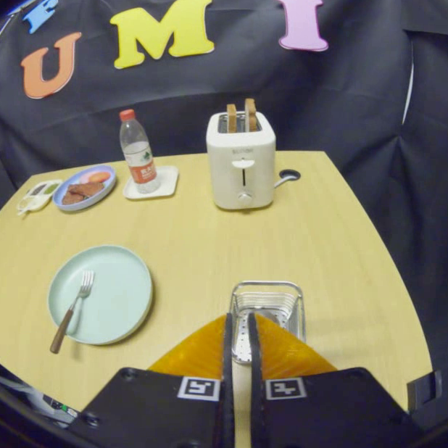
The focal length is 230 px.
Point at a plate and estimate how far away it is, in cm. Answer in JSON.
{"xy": [82, 175], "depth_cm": 58.1}
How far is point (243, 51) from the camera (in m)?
0.56
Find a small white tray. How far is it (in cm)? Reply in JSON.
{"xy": [169, 172], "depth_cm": 60.3}
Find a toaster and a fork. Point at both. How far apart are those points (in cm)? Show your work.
Toaster: pixel (240, 133), depth ≈ 39.8 cm
Fork: pixel (88, 273), depth ≈ 33.8 cm
Gap in the image plane ≈ 39.7 cm
Depth gap = 39.8 - 33.8 = 6.0 cm
Total distance = √(gap in the image plane² + depth gap²) = √(39.7² + 6.0²) = 40.2 cm
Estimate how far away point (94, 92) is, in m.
0.59
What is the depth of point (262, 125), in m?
0.43
